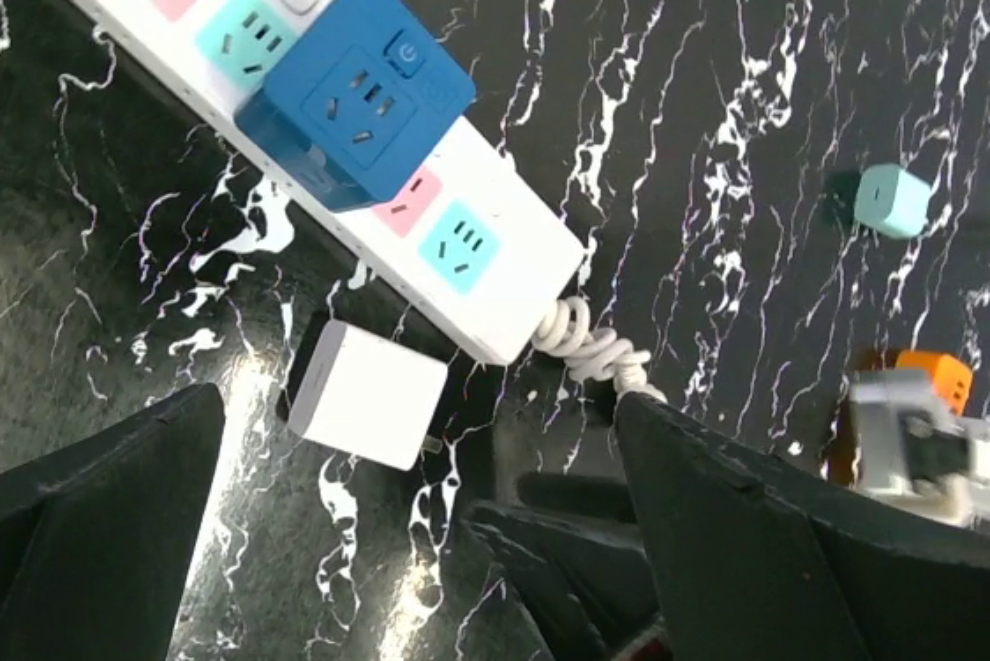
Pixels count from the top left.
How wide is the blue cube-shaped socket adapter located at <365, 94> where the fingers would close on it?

The blue cube-shaped socket adapter located at <365, 94>: about 7.3 cm.

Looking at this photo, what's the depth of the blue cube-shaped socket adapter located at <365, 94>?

Its depth is about 23.5 cm.

